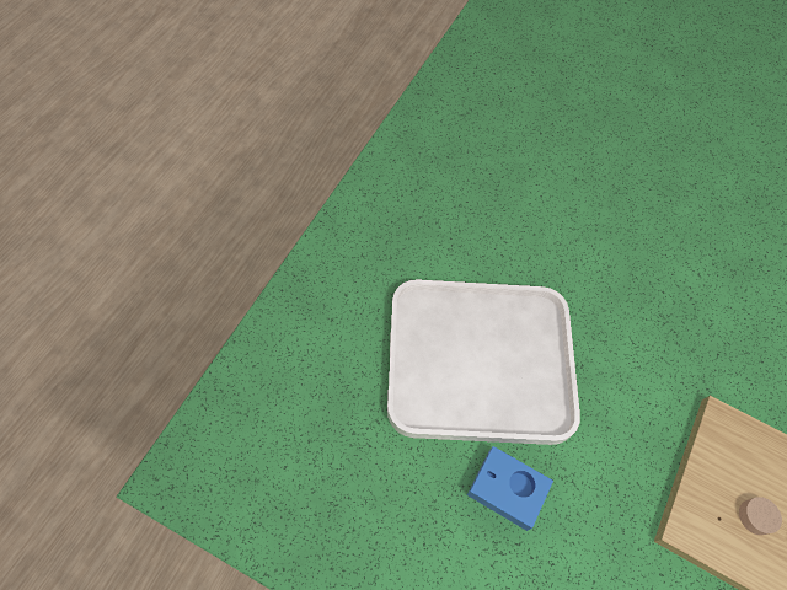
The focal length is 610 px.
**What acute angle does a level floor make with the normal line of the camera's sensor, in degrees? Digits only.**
63

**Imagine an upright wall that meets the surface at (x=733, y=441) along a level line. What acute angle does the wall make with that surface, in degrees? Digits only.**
90

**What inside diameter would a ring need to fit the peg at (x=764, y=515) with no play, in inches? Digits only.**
1.5

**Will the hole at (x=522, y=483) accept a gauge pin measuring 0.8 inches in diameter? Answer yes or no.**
yes

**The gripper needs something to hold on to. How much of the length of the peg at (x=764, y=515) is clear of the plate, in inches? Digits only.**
0.6

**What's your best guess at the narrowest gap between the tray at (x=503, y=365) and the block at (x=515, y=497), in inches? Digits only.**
0.4

